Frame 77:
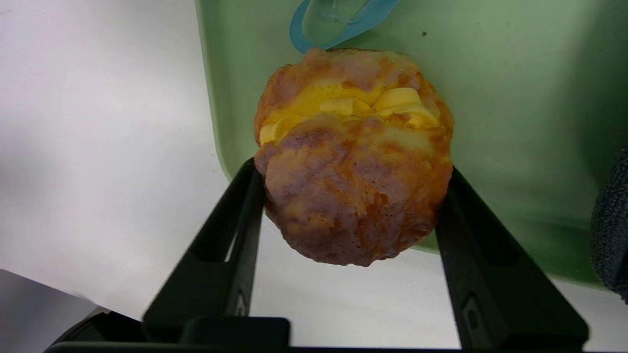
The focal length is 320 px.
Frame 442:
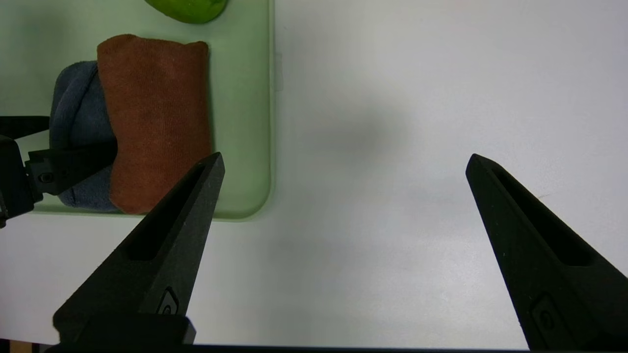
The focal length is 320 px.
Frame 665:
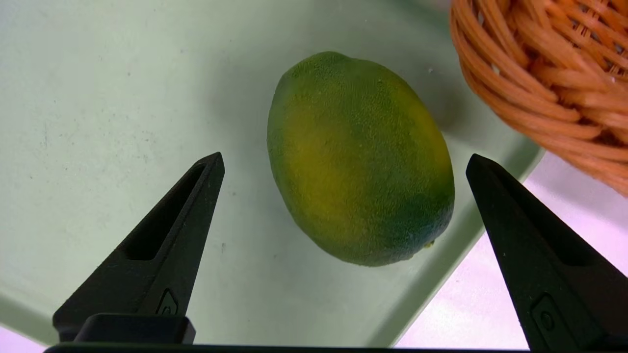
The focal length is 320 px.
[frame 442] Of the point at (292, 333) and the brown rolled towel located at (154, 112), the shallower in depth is the brown rolled towel located at (154, 112).
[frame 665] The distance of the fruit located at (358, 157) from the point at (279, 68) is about 0.083 m.
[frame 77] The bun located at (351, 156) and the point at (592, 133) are 0.091 m apart.
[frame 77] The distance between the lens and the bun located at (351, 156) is 0.091 m.
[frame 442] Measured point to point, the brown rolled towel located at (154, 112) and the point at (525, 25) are 0.289 m apart.
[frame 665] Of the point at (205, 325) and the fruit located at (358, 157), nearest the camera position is the fruit located at (358, 157).
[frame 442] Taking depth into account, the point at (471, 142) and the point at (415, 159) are 0.044 m apart.
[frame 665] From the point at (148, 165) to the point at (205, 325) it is 0.104 m.
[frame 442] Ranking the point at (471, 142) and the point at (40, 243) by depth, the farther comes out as the point at (40, 243).
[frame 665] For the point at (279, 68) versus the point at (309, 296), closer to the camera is the point at (279, 68).
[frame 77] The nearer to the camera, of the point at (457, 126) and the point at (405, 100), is the point at (405, 100).
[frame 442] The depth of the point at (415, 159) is 0.256 m.
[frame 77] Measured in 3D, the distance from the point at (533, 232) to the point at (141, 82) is 0.206 m.
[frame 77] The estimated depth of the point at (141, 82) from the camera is 0.174 m.
